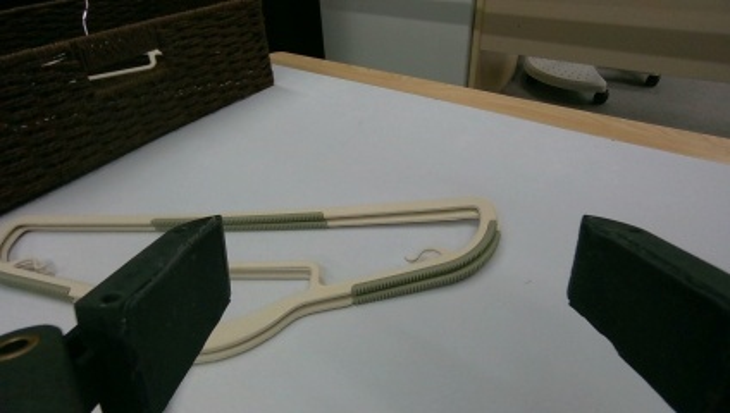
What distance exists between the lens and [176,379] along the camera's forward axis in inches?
2.78

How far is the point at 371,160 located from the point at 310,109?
146 millimetres

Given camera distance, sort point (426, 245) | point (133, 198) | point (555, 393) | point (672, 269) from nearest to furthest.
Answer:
point (672, 269)
point (555, 393)
point (426, 245)
point (133, 198)

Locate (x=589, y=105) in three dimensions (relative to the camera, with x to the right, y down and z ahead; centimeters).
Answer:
(99.7, -44.4, 164.5)

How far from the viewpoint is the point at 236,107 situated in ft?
1.63

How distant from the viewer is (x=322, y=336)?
23.1 centimetres

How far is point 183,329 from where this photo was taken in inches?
2.88

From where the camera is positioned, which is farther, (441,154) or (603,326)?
(441,154)

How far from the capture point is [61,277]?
28.2 cm

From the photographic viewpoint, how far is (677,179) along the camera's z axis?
31.8cm

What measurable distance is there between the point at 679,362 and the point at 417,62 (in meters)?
1.65

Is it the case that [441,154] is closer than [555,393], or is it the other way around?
[555,393]

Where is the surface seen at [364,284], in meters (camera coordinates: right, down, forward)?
(0.000, 0.052, 0.248)

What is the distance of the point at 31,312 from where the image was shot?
0.854 feet

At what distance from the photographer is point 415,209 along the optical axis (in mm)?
303

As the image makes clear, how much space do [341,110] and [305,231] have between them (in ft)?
0.70

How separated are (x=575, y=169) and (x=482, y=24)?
4.142ft

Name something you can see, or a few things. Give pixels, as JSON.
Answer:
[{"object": "hanger", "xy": [259, 258]}]
